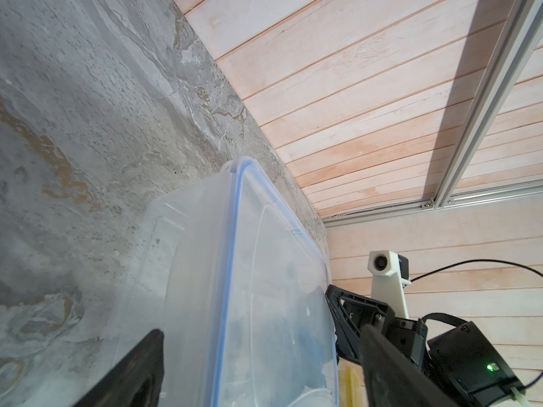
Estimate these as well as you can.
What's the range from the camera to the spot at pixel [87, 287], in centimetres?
12 centimetres

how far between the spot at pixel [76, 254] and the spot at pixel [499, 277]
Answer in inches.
38 inches

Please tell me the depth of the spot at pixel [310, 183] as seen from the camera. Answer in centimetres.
68 centimetres

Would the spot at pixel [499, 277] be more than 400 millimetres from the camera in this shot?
yes

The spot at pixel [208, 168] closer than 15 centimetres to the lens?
no

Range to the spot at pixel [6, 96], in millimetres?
107 millimetres

